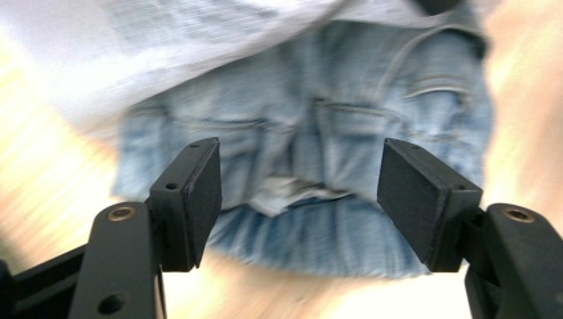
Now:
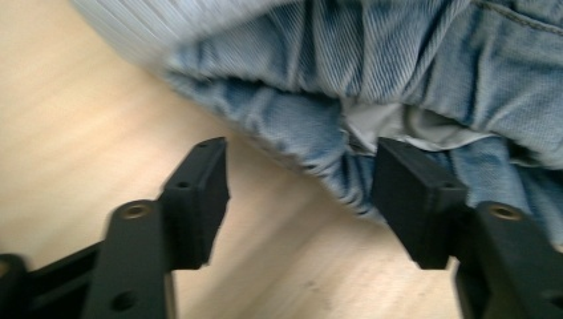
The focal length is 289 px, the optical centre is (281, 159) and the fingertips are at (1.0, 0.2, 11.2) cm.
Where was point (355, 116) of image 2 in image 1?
[307, 170]
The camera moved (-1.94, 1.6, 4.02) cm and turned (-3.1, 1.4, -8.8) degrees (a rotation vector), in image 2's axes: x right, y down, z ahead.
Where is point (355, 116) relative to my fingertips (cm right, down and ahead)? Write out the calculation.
In image 1: (307, 170)
Lens distortion: small
Corrected for the turn = (307, 170) rotated by (3.1, -1.4, 8.8) degrees = (299, 158)
Parallax in x = 299 - 355 = -56 px
Pixels from centre = 299 - 281 = 18 px
Depth = (focal length * move right - pixels from centre * move ahead) / parallax = (289 * (-1.94) - 18 * 4.02) / (-56) = (-560.66 - 72.36) / (-56) = -633.02 / (-56) = 11.3 cm
Right of the camera = (x - centre x) * depth / focal length = (355 - 281) * 11.3 / 289 = 2.9 cm
Down from the camera = (y - centre y) * depth / focal length = (116 - 159) * 11.3 / 289 = -1.7 cm
From the fingertips = (right, down, depth) - fingertips = (2.9, -1.7, 11.3) - (1.0, 0.2, 11.2) = (1.9, -1.9, 0.1) cm
Between the fingers? maybe
